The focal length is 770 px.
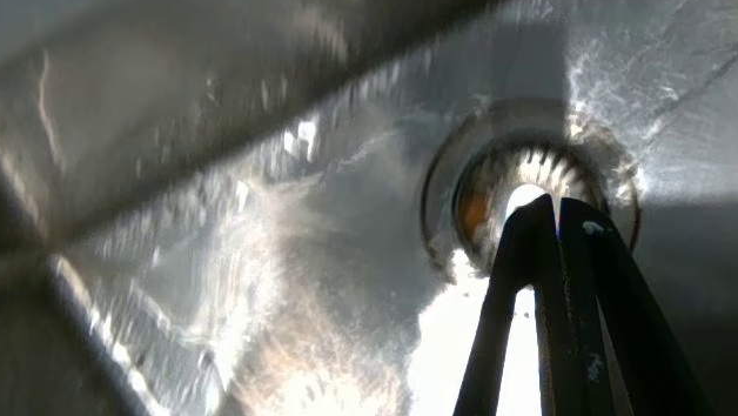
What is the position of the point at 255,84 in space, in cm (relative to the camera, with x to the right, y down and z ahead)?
(-5.5, -6.2, 40.3)

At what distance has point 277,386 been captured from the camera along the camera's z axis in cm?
41.4

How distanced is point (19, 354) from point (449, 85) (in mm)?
238

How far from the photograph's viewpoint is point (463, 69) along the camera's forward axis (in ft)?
1.31

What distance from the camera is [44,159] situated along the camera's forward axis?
413 millimetres

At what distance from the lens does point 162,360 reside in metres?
0.41

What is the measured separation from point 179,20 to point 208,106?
1.74 inches

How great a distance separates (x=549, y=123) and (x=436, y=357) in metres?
0.14

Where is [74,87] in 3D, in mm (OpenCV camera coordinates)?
(-145, -60, 417)

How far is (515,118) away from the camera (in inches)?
15.68

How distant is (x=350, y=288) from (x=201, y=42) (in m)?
0.14

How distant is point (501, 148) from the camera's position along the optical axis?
1.313 ft

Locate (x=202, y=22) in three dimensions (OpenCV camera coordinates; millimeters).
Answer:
(-81, -92, 405)

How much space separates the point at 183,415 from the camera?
415 millimetres

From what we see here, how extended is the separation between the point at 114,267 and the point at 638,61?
0.955 ft

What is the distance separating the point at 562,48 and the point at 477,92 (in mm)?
49

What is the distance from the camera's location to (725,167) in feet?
1.27

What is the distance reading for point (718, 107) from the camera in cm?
38.5
